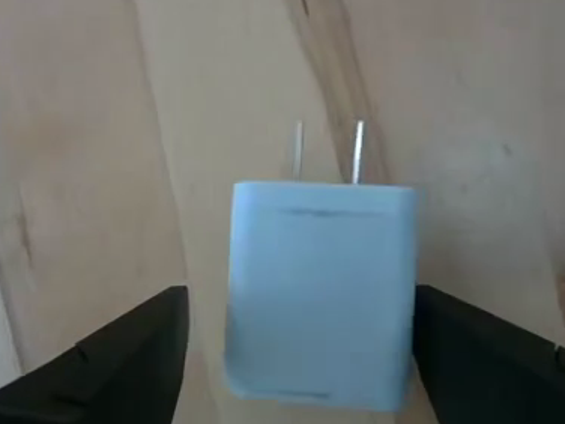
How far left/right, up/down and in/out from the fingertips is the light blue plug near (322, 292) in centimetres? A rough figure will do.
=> Move 0 centimeters right, 1 centimeter up and 1 centimeter back.
